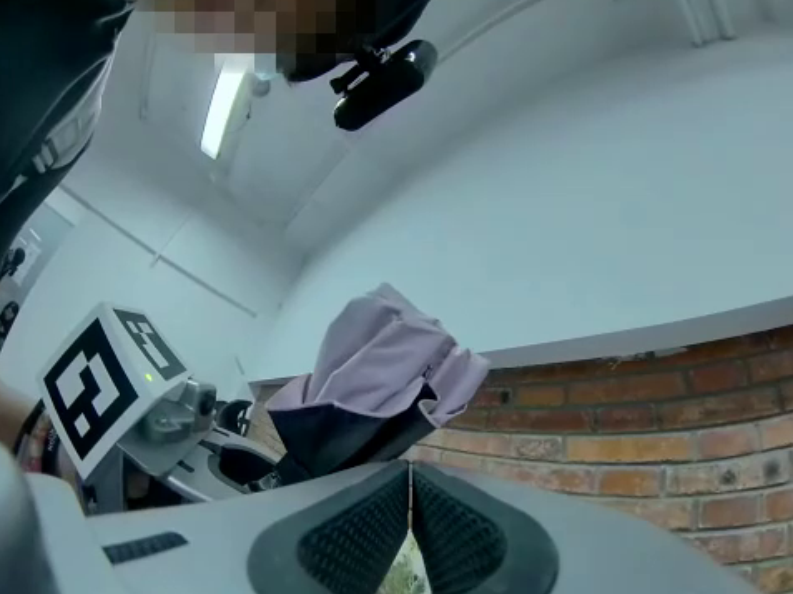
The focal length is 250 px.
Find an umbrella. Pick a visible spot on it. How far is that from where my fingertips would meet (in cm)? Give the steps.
Where the fingertips would meet: at (394, 451), depth ≈ 10.7 cm
Umbrella: at (383, 358), depth ≈ 13.3 cm
Ahead = object depth − fingertip depth = 13.3 − 10.7 = 2.6 cm
Right of the fingertips ≈ -0.7 cm
Down from the fingertips ≈ -4.0 cm
Distance = √(ahead² + right² + down²) = √(2.6² + (-0.7)² + (-4.0)²) = 4.8 cm
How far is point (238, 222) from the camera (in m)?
2.521
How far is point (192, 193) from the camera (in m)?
2.147
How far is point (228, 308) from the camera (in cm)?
234.9
